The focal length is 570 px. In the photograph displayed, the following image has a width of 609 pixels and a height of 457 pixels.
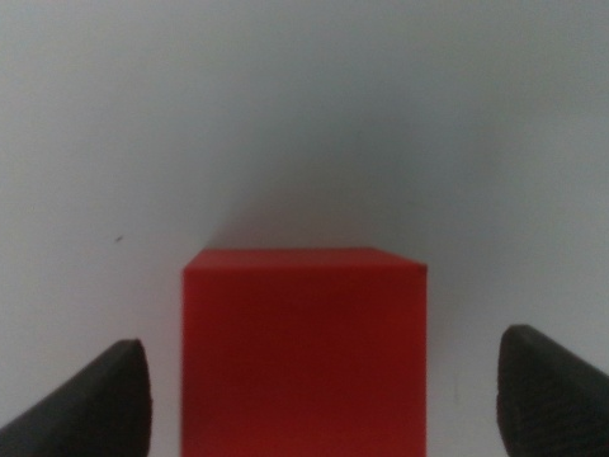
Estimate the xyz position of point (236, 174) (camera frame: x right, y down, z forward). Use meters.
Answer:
(-0.020, -0.016, 0.170)

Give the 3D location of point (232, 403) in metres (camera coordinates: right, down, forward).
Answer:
(-0.015, 0.035, 0.117)

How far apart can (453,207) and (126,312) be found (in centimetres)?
10.1

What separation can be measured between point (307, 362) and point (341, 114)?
8.0 cm

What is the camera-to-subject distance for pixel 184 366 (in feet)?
0.383

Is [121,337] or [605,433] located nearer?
[605,433]

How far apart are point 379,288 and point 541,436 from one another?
4.1 cm

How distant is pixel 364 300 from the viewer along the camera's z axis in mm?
121

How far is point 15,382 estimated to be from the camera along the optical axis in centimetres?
16.4

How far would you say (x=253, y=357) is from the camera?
0.118 m

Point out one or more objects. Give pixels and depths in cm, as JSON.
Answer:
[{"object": "red cube", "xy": [303, 349], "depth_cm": 11.9}]

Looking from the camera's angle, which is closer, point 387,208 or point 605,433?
point 605,433

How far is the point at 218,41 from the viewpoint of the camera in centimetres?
17.0

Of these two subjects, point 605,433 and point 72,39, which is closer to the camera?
point 605,433

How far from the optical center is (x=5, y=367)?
163 millimetres

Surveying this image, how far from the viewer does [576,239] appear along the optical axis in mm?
174

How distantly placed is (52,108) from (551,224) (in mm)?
150

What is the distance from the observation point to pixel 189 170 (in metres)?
0.169
